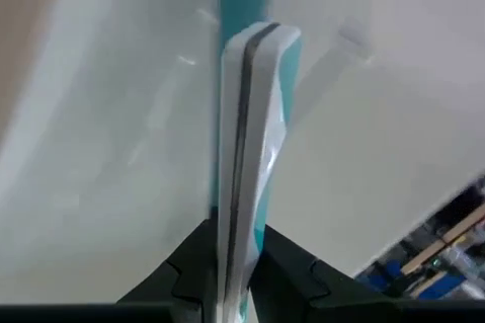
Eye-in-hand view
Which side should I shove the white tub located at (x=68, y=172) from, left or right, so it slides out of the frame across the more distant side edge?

left

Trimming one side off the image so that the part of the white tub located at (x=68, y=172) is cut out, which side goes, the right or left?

left

